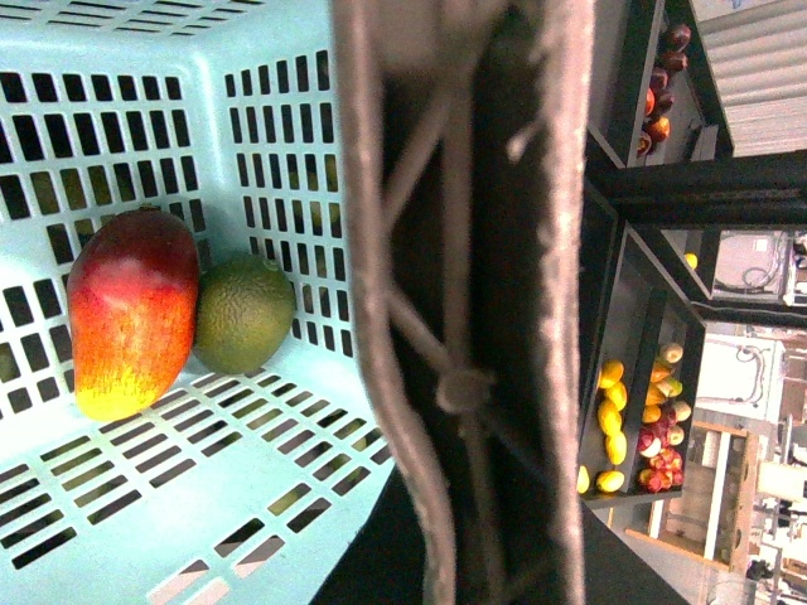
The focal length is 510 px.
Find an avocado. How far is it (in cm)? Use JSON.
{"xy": [242, 314], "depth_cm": 28.2}
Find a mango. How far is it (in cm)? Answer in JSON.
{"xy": [133, 309], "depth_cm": 23.4}
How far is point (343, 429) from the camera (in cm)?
29.2
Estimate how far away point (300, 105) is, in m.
0.259
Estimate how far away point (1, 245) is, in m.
0.240
